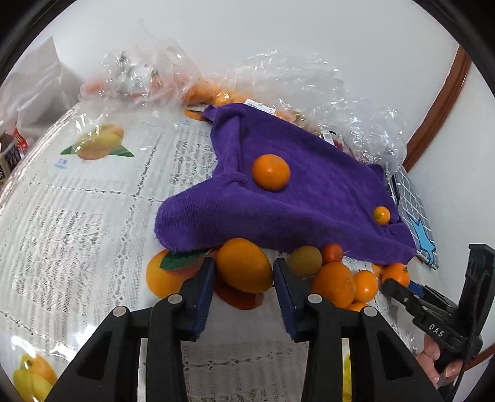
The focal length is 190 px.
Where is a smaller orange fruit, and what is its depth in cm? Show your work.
Location: (270, 170)
Endpoints: (252, 167), (289, 178)
Apparent size = √((289 − 252)² + (178 − 167)²) = 39 px
Real size ≈ 4.0 cm
Depth = focal length × real size / apparent size = 190 × 4.0 / 39 = 19.5 cm
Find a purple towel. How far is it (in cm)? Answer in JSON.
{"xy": [327, 203], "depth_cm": 23.3}
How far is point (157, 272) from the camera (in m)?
0.108
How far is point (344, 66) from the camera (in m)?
0.318
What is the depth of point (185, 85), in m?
0.232
